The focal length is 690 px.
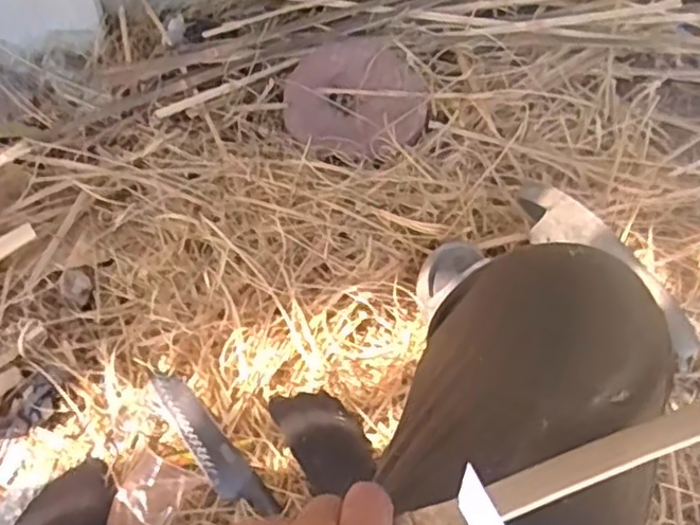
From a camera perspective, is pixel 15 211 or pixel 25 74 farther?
pixel 25 74

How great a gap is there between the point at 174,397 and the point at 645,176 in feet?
2.33

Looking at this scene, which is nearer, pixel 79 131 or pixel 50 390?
pixel 50 390

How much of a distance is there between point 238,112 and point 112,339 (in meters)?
0.39

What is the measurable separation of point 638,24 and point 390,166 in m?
0.57

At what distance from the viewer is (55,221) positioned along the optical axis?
0.97 meters

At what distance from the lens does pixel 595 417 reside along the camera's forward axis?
0.34 metres

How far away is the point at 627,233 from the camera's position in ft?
3.14

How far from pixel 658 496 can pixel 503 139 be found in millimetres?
516

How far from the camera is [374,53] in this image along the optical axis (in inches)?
41.03

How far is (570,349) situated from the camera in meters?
0.36

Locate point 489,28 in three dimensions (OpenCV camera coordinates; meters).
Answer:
(0.225, -0.378, 1.121)

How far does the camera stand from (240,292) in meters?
0.89

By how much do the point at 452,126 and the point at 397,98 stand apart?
0.09m

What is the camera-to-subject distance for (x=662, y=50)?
117.8 centimetres

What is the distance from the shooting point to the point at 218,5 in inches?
47.11

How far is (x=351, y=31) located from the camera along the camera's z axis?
110.5cm

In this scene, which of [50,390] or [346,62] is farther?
[346,62]

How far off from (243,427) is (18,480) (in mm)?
260

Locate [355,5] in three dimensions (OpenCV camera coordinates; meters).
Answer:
(0.009, -0.423, 1.144)

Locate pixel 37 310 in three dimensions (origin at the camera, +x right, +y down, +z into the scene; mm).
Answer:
(-399, 62, 883)

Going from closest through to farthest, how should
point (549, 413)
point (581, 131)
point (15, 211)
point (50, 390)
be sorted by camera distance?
point (549, 413), point (50, 390), point (15, 211), point (581, 131)

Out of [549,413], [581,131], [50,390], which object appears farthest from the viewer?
[581,131]
